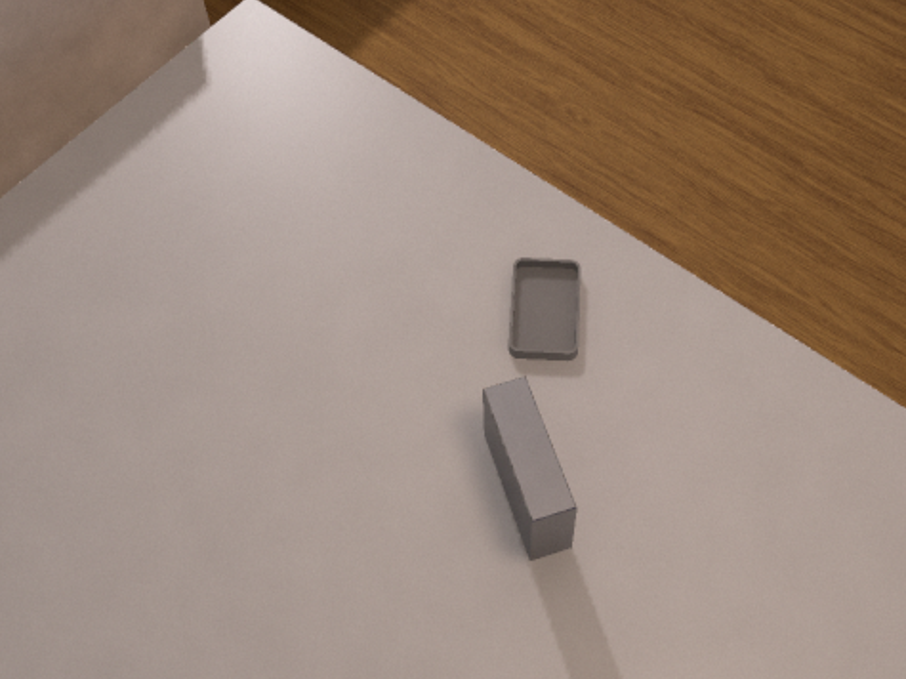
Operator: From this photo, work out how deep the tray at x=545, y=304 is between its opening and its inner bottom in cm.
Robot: 0.8 cm
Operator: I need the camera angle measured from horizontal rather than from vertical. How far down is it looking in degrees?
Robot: 60 deg
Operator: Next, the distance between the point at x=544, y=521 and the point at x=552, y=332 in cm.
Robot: 16.3 cm
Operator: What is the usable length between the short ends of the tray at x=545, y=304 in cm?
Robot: 6.8 cm
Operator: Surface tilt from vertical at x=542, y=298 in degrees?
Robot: 90 deg
